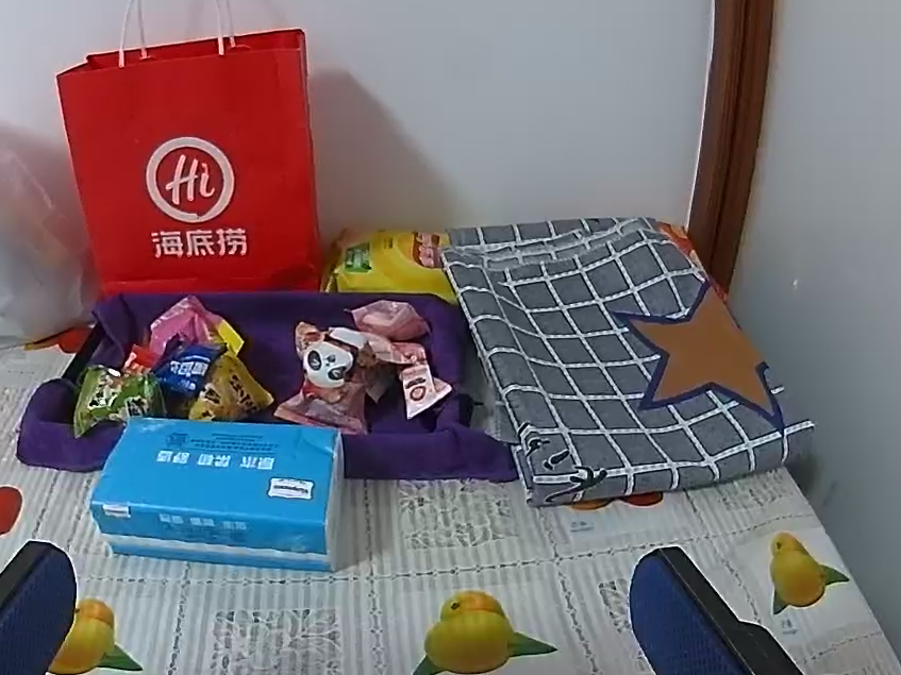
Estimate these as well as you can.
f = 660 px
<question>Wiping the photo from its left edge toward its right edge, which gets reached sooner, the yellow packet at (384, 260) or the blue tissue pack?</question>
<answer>The blue tissue pack.</answer>
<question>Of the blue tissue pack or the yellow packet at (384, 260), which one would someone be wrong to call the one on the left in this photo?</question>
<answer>The yellow packet.</answer>
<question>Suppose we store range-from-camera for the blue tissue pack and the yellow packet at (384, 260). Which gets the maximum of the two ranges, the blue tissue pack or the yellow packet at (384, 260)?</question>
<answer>The yellow packet.</answer>
